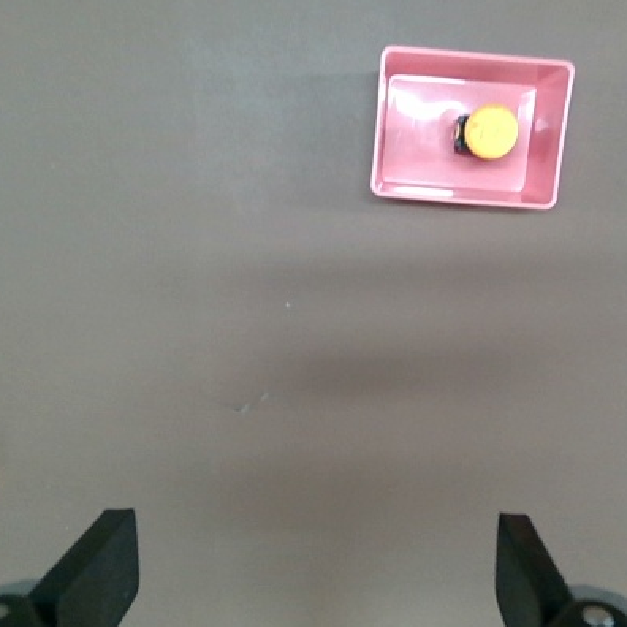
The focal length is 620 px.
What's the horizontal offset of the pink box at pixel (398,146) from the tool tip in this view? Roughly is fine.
From here, 4 cm to the right.
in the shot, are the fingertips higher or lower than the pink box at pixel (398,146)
In the shot, the fingertips appear lower than the pink box at pixel (398,146).
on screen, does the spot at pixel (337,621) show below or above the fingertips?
In the photo, the spot at pixel (337,621) is below the fingertips.
